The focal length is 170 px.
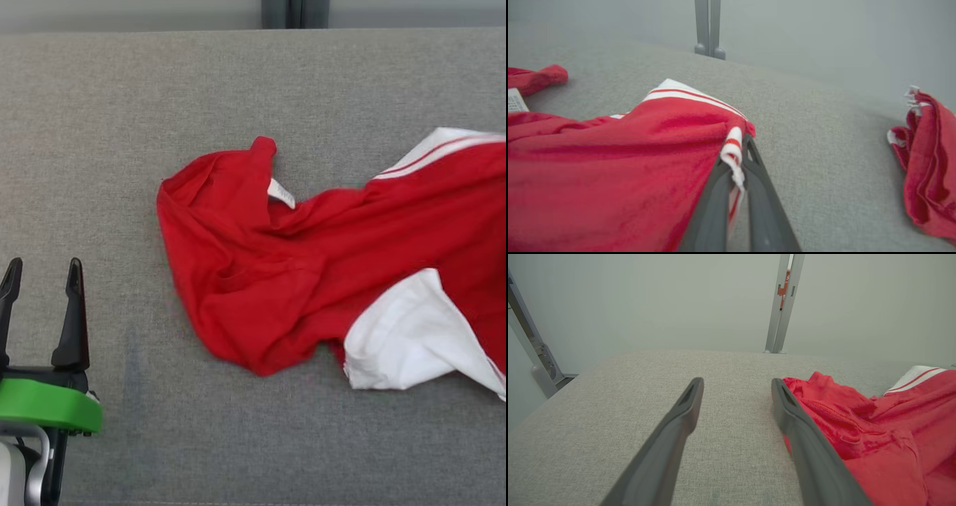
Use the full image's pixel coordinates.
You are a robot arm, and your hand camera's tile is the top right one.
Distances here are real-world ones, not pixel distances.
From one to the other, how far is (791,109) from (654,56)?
23.4 centimetres

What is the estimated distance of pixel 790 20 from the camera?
47.0 cm

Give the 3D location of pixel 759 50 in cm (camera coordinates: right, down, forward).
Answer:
(9.4, -24.2, 55.2)

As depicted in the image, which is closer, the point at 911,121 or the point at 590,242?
the point at 590,242

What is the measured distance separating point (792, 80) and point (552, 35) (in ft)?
1.455

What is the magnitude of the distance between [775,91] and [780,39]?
1.116ft

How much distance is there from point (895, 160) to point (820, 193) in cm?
11.9

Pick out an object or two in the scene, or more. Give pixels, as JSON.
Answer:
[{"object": "striped hem", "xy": [733, 153]}]

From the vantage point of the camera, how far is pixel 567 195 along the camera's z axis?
0.125m

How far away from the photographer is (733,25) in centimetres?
51.8

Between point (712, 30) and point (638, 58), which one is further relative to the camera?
point (712, 30)

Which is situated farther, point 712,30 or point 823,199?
point 712,30

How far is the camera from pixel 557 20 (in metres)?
0.644

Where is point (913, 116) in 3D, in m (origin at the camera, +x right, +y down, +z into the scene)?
(0.218, -0.011, 0.194)

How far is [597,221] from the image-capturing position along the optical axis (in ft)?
0.390

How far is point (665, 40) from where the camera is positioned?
0.609m

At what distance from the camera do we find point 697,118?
0.159 meters

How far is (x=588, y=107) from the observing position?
0.192m
